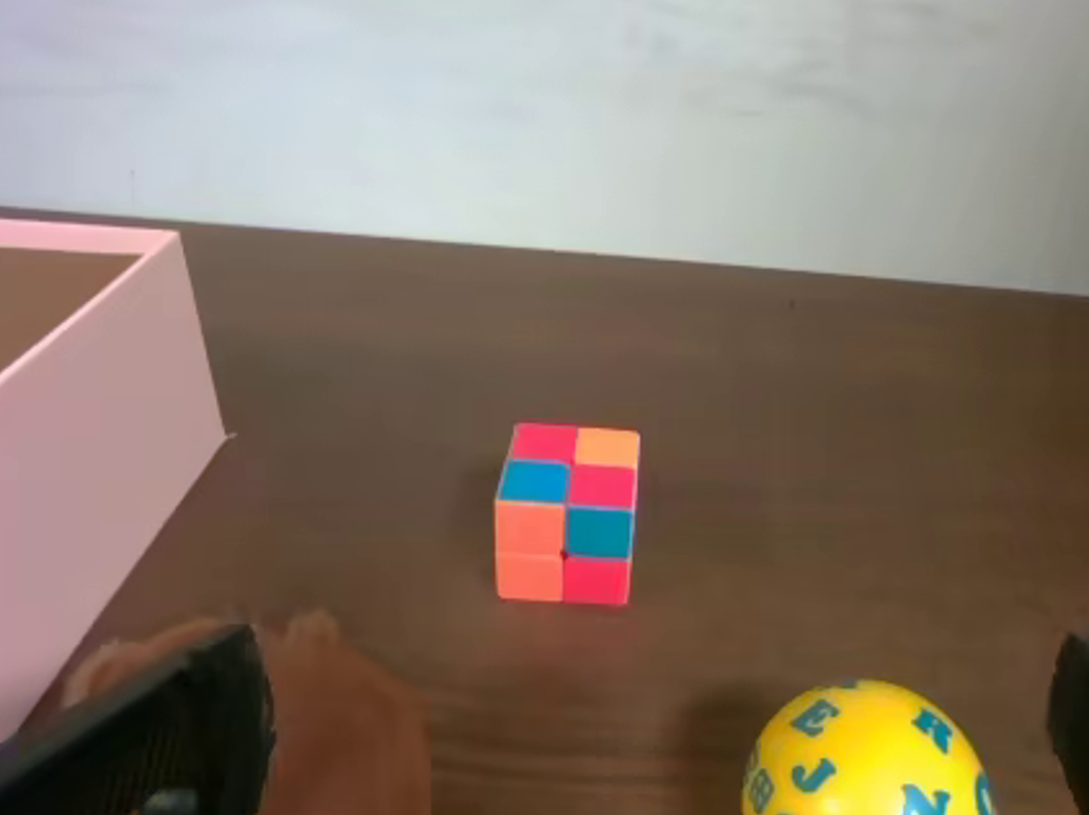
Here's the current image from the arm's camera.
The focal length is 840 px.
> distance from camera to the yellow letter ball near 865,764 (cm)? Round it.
21 cm
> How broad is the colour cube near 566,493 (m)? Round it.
0.05 m
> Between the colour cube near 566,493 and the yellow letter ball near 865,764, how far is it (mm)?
143 mm
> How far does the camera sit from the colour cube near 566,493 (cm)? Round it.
31 cm
